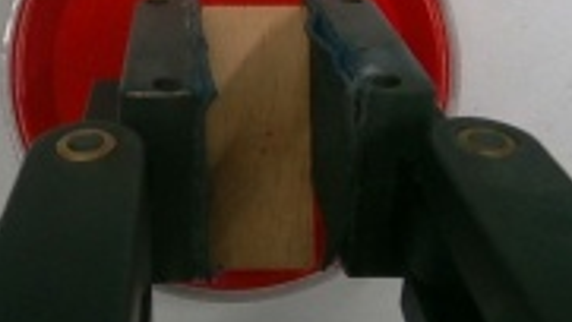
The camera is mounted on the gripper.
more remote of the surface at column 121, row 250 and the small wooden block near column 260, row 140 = small wooden block near column 260, row 140
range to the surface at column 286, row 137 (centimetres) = 10
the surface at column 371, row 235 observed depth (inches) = 3
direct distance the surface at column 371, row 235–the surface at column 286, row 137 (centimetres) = 2
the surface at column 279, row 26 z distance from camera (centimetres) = 9
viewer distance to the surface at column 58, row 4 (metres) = 0.11
